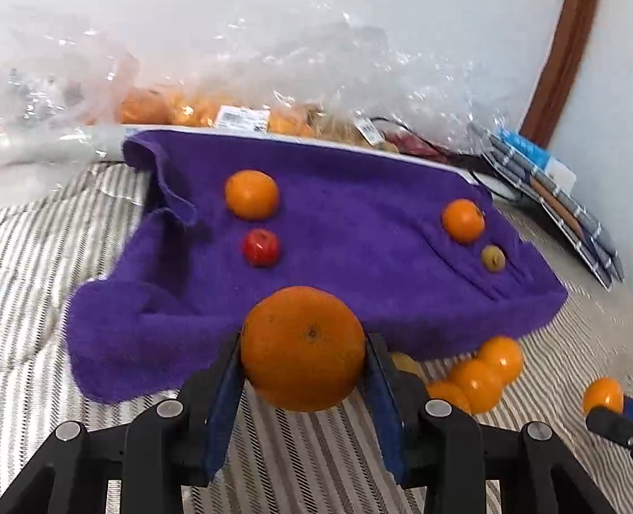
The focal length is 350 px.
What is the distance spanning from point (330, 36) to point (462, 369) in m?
0.434

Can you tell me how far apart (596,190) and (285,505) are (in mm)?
761

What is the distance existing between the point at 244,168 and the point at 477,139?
1.081ft

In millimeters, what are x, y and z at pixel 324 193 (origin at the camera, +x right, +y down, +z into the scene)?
(8, -59, 321)

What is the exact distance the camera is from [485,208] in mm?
343

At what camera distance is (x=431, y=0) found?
0.420m

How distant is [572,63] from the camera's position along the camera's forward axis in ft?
1.692

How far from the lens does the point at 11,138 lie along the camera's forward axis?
202mm

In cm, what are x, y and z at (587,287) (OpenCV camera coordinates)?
(35.8, 4.2, 35.7)

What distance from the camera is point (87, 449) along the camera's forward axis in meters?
0.060

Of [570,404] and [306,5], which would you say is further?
[306,5]

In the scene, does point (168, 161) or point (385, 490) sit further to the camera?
point (168, 161)

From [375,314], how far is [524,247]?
219 mm

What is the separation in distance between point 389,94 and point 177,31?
0.969ft

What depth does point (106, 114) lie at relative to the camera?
0.254m

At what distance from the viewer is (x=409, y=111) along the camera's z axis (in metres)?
0.444

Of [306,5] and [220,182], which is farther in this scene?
[306,5]

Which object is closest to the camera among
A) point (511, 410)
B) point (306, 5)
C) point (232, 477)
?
point (232, 477)

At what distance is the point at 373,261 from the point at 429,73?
352 mm

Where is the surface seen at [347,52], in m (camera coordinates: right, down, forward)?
(0.045, -0.280, 0.419)

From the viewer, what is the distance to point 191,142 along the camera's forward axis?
275 millimetres

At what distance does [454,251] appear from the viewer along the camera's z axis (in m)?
0.299

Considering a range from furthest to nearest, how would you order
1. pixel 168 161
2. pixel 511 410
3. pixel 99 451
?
pixel 168 161
pixel 511 410
pixel 99 451
